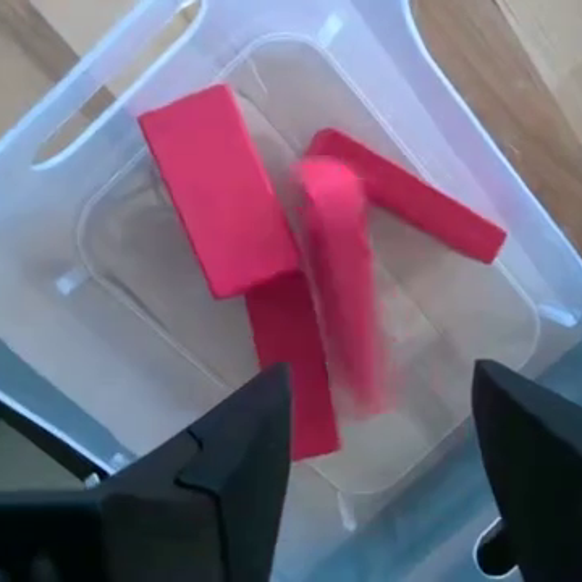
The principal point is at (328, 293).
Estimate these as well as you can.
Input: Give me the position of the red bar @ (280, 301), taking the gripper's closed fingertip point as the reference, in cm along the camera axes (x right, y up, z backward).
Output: (-3.0, 1.6, -7.1)
